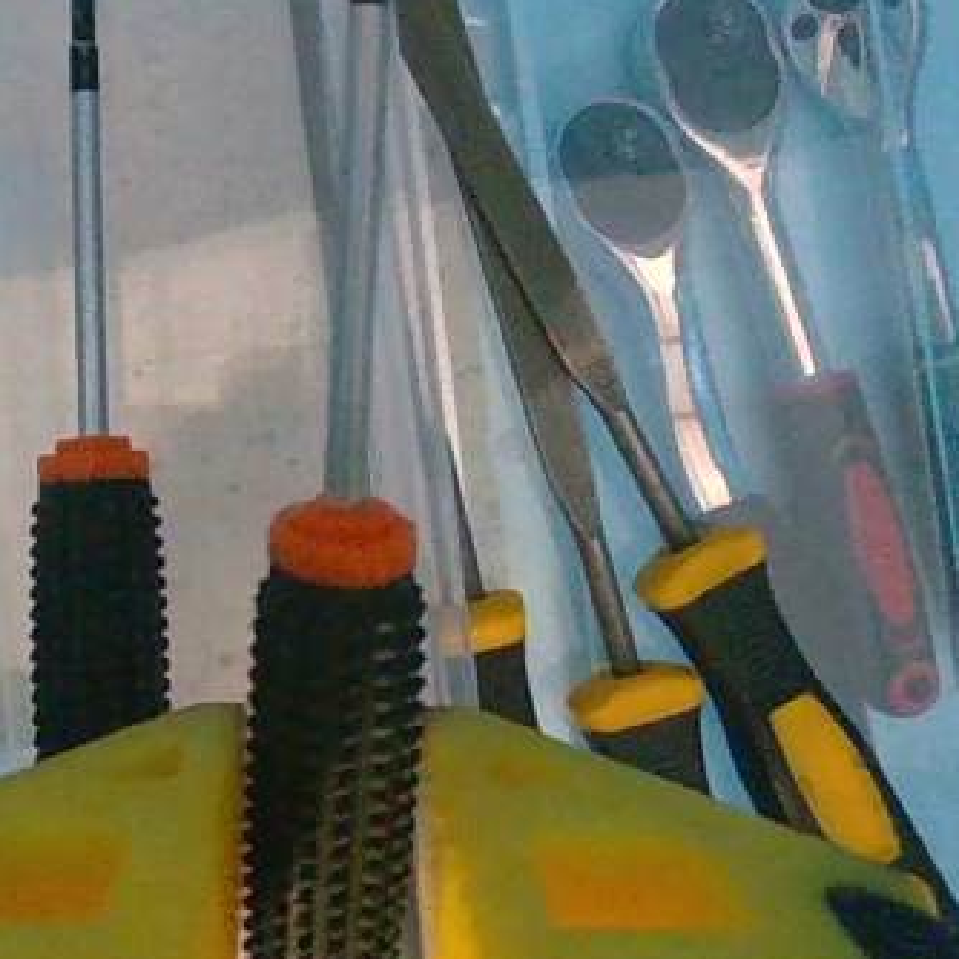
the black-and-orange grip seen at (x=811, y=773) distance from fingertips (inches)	3
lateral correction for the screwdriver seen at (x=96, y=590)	left
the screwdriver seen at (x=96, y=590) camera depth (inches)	4
